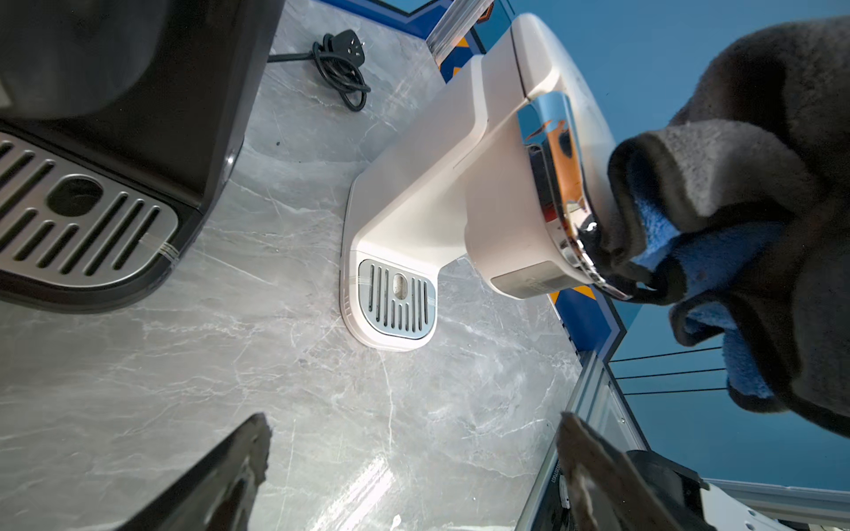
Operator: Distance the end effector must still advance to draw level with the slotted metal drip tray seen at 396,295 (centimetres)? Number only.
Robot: 21.4
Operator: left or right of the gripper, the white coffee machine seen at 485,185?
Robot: right
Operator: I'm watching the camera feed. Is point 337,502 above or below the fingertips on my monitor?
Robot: Below
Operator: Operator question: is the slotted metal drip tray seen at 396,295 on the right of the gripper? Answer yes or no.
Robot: No
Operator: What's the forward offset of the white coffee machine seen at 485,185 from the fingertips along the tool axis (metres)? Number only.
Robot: 0.147
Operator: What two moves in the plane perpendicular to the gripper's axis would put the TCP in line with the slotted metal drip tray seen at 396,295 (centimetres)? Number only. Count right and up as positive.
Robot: (-2.2, -9.2)
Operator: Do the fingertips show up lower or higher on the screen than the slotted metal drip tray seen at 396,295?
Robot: Lower
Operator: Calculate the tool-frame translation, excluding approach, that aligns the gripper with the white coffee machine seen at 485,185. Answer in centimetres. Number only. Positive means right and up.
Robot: (4.8, 3.8)
